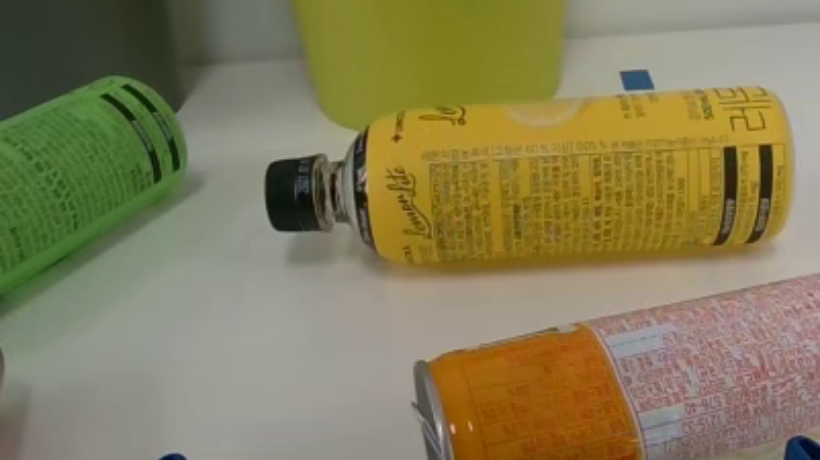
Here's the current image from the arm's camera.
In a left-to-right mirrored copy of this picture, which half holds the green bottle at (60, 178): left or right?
Right.
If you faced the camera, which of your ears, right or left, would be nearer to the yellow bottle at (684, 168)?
Left.
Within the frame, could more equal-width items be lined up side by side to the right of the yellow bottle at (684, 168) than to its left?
No.
